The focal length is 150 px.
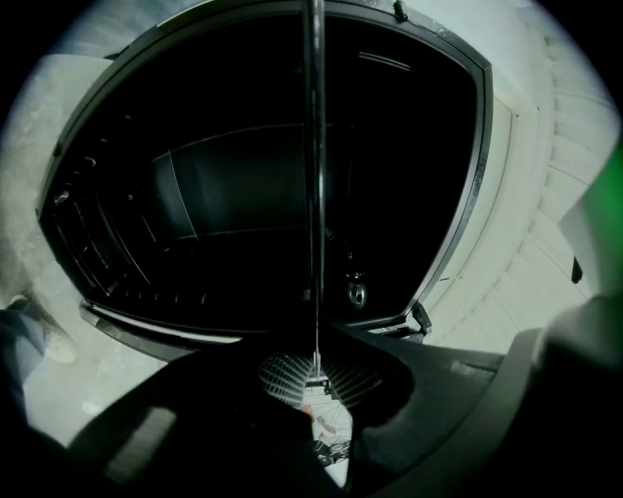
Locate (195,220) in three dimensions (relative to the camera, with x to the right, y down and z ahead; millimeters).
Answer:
(-356, -87, 382)

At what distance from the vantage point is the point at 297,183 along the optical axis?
349mm

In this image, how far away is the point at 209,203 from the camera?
1.182 ft

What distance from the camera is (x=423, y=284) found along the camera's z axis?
16.3cm

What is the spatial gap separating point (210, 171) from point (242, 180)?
0.091 meters

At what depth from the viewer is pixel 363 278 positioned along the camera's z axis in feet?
0.726

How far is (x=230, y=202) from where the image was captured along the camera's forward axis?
1.192ft

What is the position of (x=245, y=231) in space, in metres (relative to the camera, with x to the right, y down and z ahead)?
(-0.191, -0.051, 0.409)

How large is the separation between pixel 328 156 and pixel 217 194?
12.03 inches

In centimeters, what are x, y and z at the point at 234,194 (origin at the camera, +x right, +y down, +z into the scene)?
(-20.5, -14.5, 35.3)

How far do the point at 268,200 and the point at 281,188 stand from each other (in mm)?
46

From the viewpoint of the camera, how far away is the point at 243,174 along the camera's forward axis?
1.078ft

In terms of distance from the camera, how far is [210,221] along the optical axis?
38.8 centimetres

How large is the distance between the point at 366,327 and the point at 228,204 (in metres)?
0.428

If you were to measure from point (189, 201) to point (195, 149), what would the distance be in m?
0.147

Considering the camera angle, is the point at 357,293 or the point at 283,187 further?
the point at 283,187

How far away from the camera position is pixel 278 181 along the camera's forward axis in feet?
1.132

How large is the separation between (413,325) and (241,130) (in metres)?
0.523

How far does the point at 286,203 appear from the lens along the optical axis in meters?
0.376
